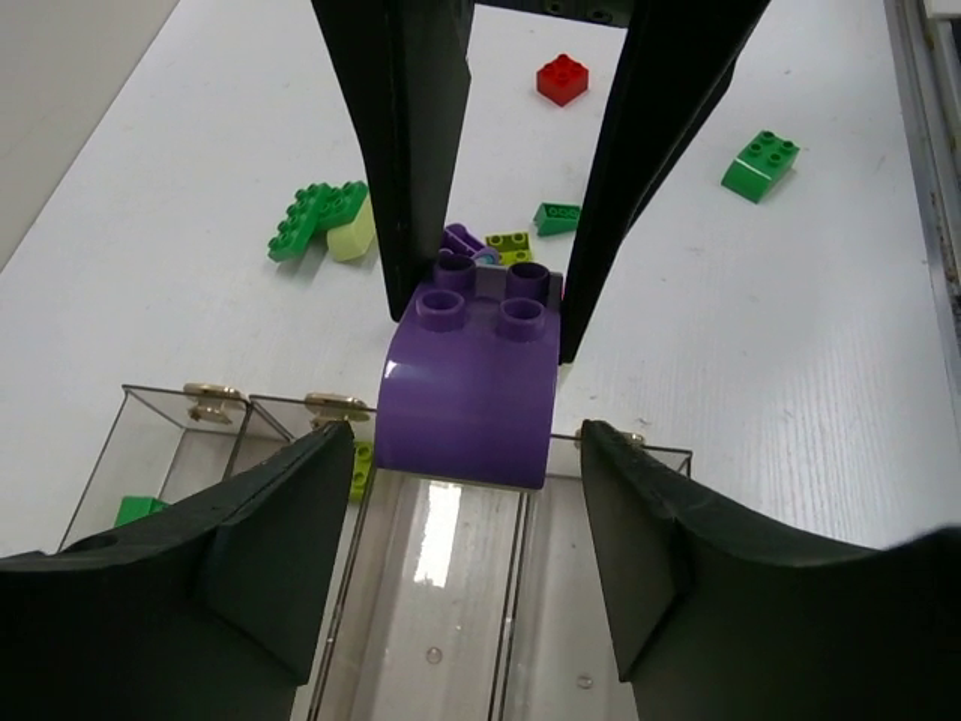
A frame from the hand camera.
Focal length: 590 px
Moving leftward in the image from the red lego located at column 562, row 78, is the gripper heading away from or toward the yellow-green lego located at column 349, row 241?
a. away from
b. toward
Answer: b
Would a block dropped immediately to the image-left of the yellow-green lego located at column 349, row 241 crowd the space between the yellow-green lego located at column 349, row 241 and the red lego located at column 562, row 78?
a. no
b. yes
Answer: a
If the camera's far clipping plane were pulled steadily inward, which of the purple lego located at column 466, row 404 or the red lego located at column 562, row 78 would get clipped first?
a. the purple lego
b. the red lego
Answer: b
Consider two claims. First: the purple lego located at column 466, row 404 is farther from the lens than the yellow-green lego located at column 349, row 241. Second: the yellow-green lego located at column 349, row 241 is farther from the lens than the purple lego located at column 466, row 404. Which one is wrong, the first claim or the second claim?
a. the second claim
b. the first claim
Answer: b
